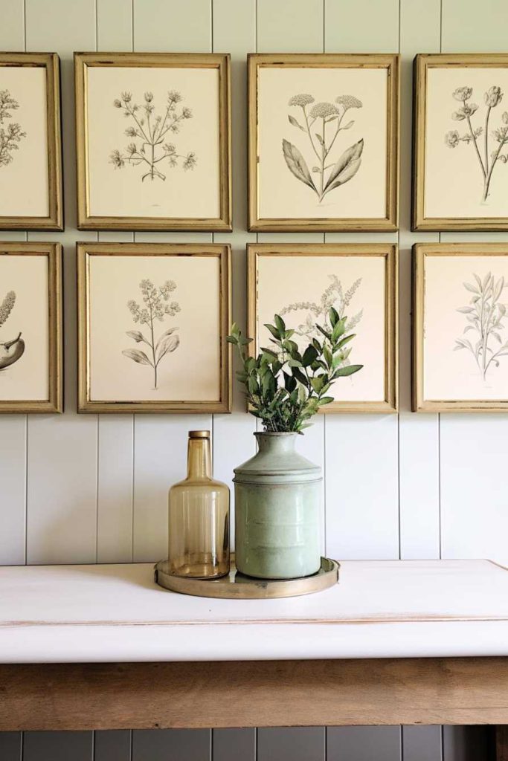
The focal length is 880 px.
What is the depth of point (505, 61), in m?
1.934
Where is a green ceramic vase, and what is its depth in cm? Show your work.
Location: (277, 510)
Opposite edges: (277, 433), (277, 577)
Size in pixels = 577 - 433 = 144 px
Actual size ~ 26.9 cm
Distance = focal length * actual size / size in pixels = 880 * 26.9 / 144 = 164.4 cm
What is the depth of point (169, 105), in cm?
191.1
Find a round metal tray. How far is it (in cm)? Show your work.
Location: (249, 583)
Opposite edges: (156, 582), (338, 580)
Size in pixels = sqrt((338 - 156)**2 + (582 - 580)**2) = 182 px
Actual size ~ 33.1 cm
Distance = focal length * actual size / size in pixels = 880 * 33.1 / 182 = 160.0 cm
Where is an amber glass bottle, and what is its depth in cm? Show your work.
Location: (198, 516)
Opposite edges: (198, 431), (198, 577)
Size in pixels = 577 - 431 = 146 px
Actual size ~ 28.5 cm
Distance = focal length * actual size / size in pixels = 880 * 28.5 / 146 = 171.8 cm
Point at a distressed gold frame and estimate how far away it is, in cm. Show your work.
Location: (223, 139)
Opposite edges: (147, 53), (159, 229)
Size in pixels = sqrt((159 - 147)**2 + (229 - 53)**2) = 176 px
Actual size ~ 38.3 cm
Distance = focal length * actual size / size in pixels = 880 * 38.3 / 176 = 191.5 cm
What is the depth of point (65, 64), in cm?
191.9
